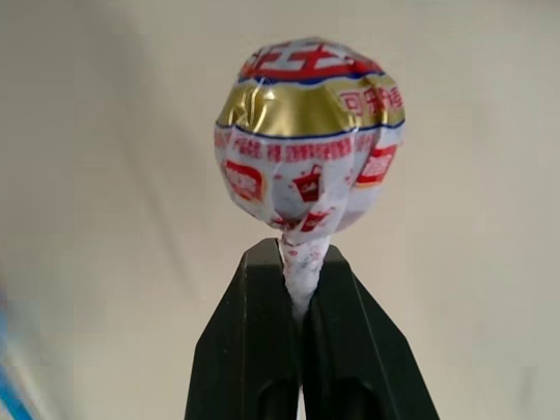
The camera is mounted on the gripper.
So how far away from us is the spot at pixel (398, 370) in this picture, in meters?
0.062 meters.
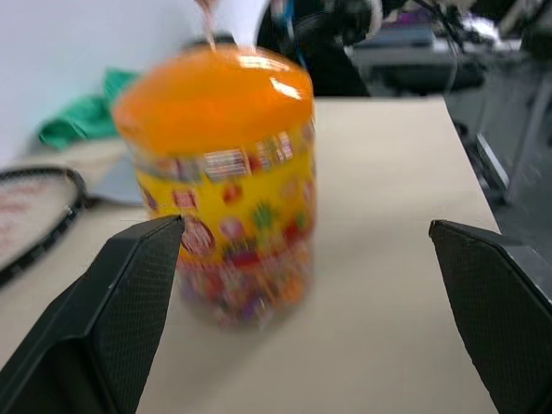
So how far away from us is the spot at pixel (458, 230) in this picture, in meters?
0.088 meters.
